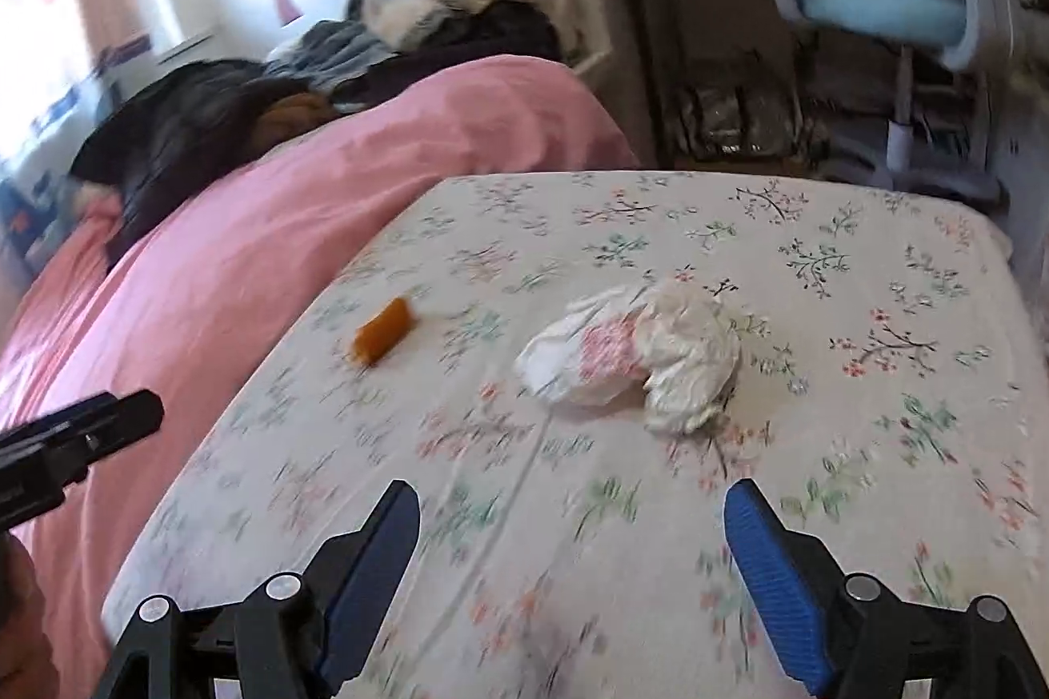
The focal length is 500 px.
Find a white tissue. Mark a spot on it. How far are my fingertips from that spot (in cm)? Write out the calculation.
Where the fingertips would meet: pixel (573, 496), depth: about 12.9 cm
White tissue: pixel (662, 339), depth: about 20.9 cm
Forward = object depth - fingertip depth = 20.9 - 12.9 = 8.0 cm
Right of the fingertips: about 3.9 cm
Down from the fingertips: about -4.5 cm
Total distance = sqrt(forward^2 + right^2 + down^2) = sqrt(8.0^2 + 3.9^2 + (-4.5)^2) = 10.0 cm
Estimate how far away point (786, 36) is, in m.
1.131
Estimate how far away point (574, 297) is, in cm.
29.1
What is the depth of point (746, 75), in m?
1.158
